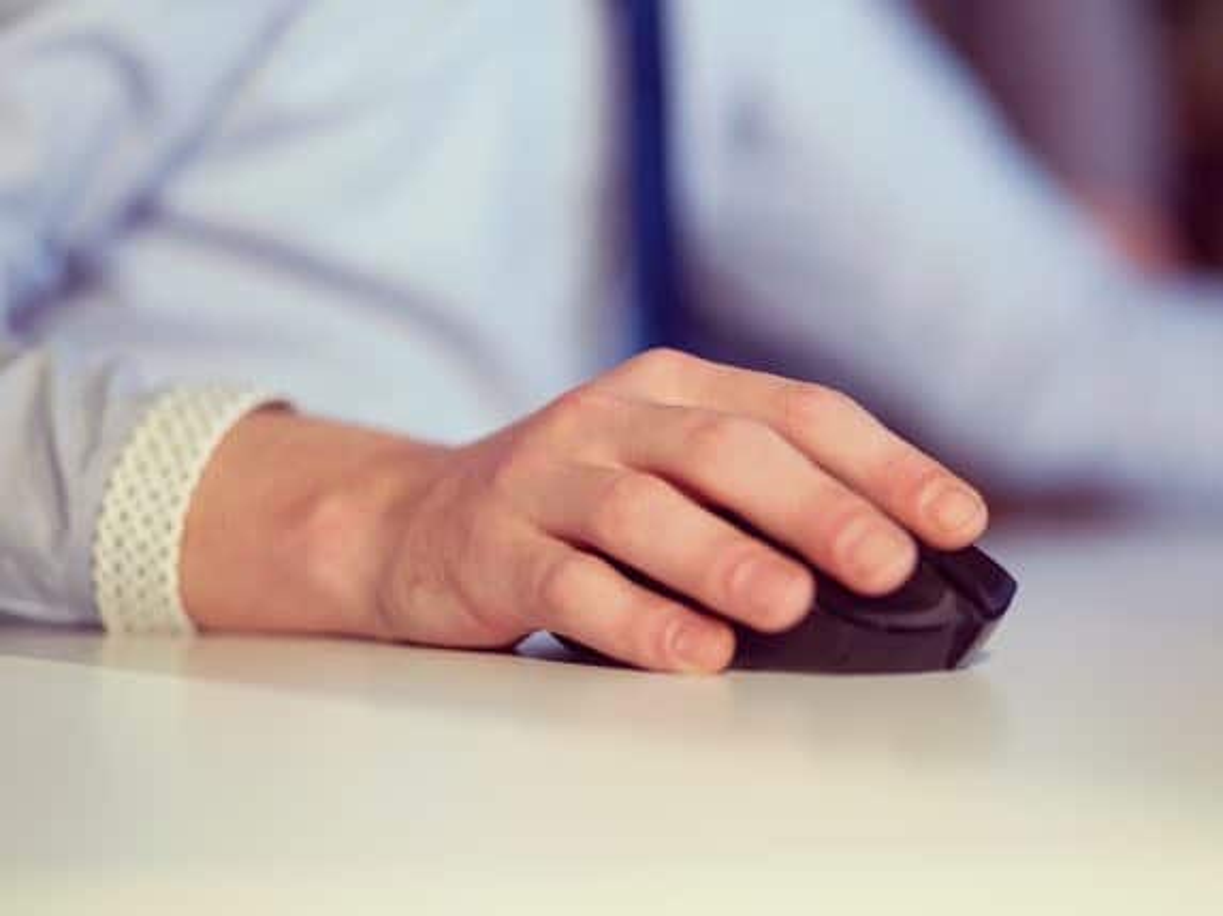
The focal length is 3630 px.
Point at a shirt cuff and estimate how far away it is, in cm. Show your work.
Position in the image: (159, 507)
Opposite edges: (114, 633), (205, 385)
Size in pixels = √((205 - 114)² + (633 - 385)²) = 264 px
True size ≈ 6.5 cm
Distance from the camera = focal length · true size / size in pixels = 3630 · 6.5 / 264 = 89.4 cm
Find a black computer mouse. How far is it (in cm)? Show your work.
Position in the image: (886, 620)
Opposite edges: (575, 650), (1014, 594)
Size in pixels = √((1014 - 575)² + (650 - 594)²) = 443 px
True size ≈ 9.6 cm
Distance from the camera = focal length · true size / size in pixels = 3630 · 9.6 / 443 = 78.7 cm
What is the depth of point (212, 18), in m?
1.126
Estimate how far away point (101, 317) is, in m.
1.173
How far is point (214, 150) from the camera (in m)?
1.180
